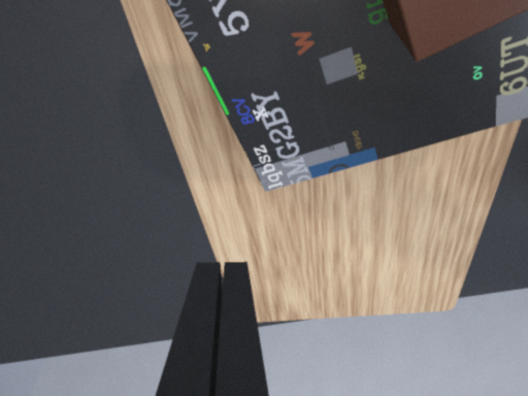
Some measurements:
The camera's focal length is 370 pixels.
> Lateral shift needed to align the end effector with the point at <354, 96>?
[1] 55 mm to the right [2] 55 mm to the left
[1] 55 mm to the right
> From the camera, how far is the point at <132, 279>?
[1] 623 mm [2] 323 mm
[2] 323 mm
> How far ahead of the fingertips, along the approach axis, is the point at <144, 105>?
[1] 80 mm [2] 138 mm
[2] 138 mm
